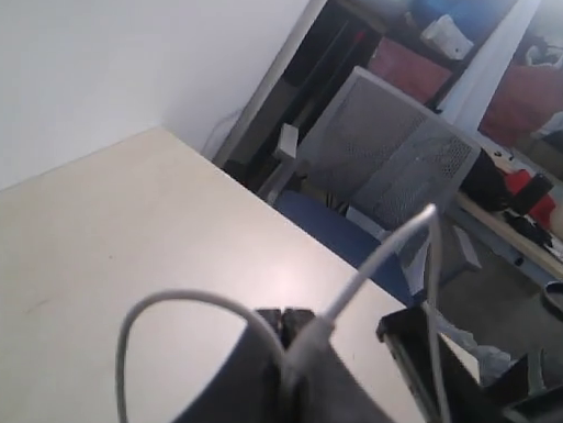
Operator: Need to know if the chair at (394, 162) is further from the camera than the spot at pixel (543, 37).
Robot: No
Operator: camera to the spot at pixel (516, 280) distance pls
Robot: 3.36 meters
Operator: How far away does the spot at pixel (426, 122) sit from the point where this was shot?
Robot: 1.59 meters
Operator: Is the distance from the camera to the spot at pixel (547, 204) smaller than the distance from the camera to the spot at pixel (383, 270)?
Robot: No
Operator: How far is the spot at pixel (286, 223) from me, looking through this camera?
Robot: 0.95 meters
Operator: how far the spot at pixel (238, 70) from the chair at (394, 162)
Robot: 0.64 meters
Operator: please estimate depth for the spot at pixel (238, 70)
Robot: 1.16 meters
